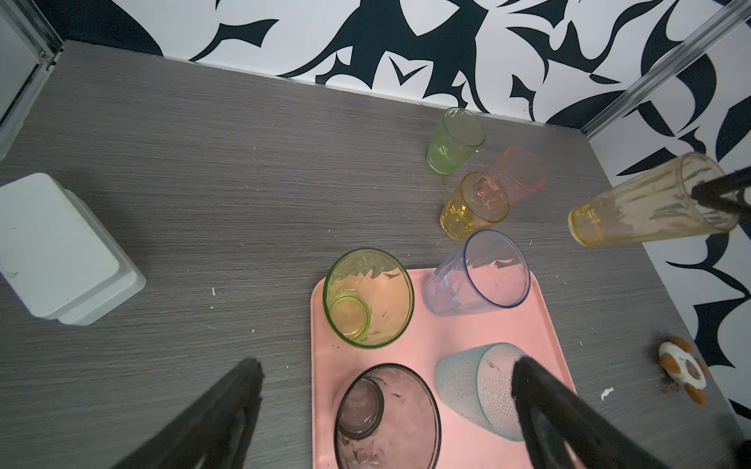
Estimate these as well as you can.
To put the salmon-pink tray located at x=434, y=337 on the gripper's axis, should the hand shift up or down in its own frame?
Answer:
down
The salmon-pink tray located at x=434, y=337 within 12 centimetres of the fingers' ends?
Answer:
nope
